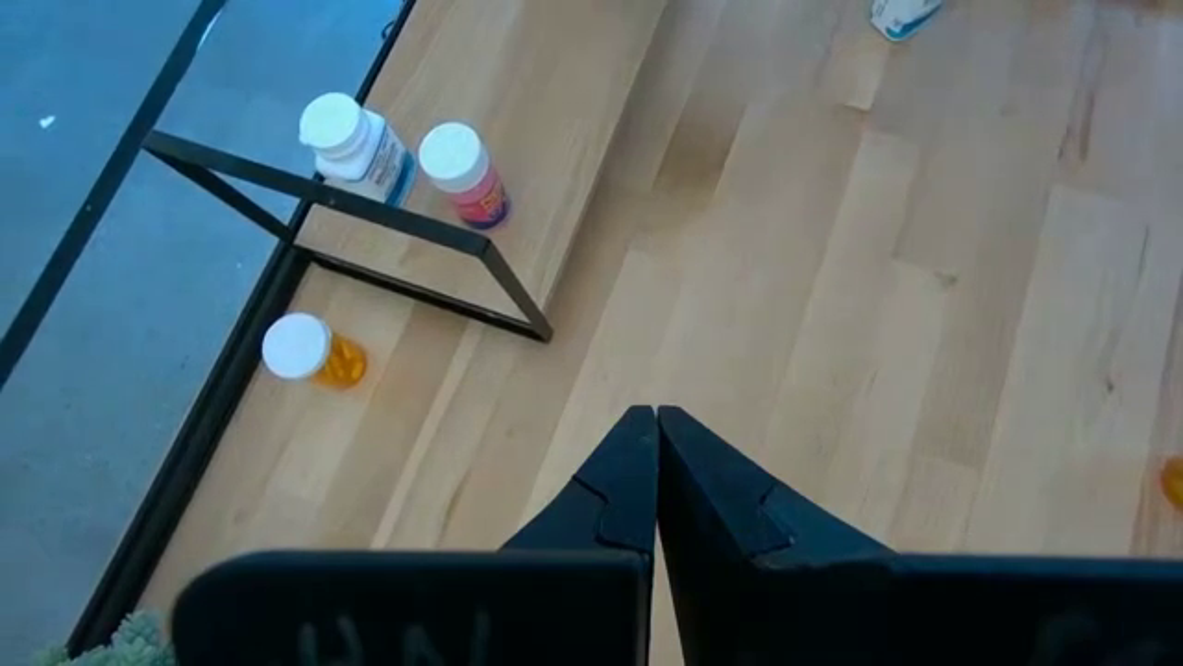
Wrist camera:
[request] Does the orange bottle located at x=309, y=352 have a width larger than 8 cm? Write 1 for yes and 0 for no.
[reply] 0
[request] What's the 3D distance the white bottle located at x=363, y=158 to the orange bottle located at x=309, y=352, in centimeters? Tell me briefly.
[reply] Around 13.3 cm.
[request] At what distance from the camera does the orange bottle located at x=309, y=352 appear, in centimeters? Tell me briefly.
[reply] 39.8 cm or so.
[request] How long is the orange bottle located at x=309, y=352 at its longest point, in centimeters? Tell me briefly.
[reply] Best guess, 6.9 cm.
